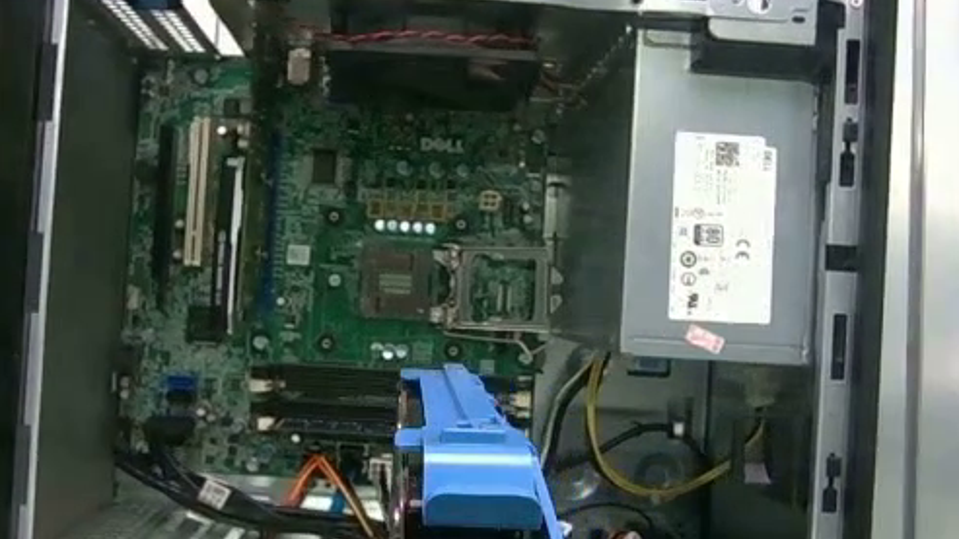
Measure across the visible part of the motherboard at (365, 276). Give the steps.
True size ≈ 24.7 cm
Endpoints: (129, 258), (552, 291)
Size in the image = √((552 - 129)² + (291 - 258)²) = 424 px
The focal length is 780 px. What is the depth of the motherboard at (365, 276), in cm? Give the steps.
Distance = focal length · true size / size in the image = 780 · 24.7 / 424 = 45.4 cm
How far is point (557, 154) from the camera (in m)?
0.462
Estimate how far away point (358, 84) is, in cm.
37.2
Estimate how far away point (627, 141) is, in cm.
32.5
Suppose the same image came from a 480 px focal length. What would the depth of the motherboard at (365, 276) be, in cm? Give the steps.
Distance = focal length · true size / size in the image = 480 · 24.7 / 424 = 28.0 cm
